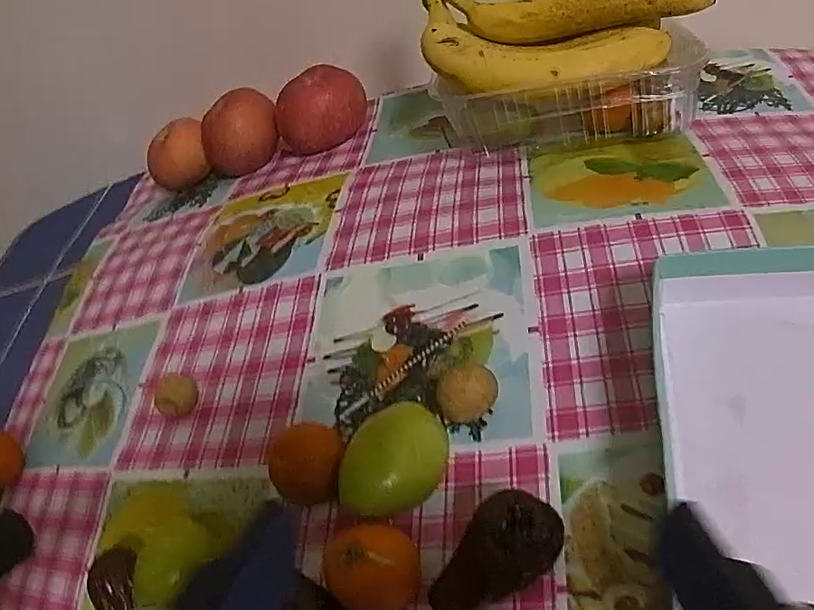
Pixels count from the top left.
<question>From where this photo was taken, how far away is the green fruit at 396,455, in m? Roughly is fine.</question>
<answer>0.20 m</answer>
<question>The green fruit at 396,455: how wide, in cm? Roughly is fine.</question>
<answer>4 cm</answer>
